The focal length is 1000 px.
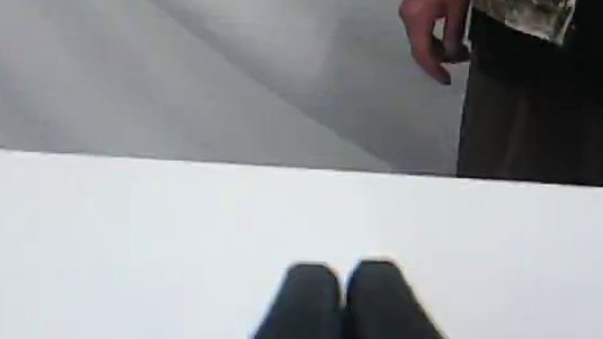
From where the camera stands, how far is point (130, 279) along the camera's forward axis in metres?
0.552

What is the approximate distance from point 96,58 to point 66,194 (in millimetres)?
448

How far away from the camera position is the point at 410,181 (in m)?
0.686

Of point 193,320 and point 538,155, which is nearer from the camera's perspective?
point 193,320

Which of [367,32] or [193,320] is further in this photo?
[367,32]

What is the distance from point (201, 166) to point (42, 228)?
5.02 inches

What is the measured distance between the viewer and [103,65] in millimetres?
1065

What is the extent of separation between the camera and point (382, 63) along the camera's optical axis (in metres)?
1.101

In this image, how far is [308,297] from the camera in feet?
0.351

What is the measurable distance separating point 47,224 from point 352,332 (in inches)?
20.85

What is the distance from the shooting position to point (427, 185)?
684 mm

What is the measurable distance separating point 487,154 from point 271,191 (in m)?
0.383

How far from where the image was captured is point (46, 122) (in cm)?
107.9

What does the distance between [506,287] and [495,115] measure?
16.47 inches

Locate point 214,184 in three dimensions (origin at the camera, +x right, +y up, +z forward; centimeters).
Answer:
(-5.7, -1.0, 66.5)

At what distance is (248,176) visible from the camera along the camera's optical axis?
67.8 centimetres

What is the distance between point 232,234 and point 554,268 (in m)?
0.190

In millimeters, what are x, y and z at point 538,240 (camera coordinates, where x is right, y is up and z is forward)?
(146, -43, 619)

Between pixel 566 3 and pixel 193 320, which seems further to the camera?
pixel 566 3

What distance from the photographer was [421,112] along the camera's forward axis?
112.2 centimetres

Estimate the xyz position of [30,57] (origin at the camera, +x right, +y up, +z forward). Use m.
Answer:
(-0.282, 0.117, 1.053)
